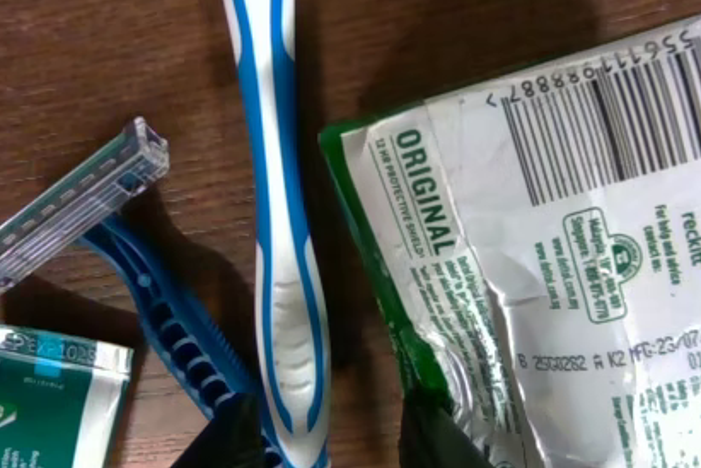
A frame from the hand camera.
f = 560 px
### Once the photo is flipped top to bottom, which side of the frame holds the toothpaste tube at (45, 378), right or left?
Left

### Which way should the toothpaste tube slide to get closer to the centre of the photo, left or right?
Right

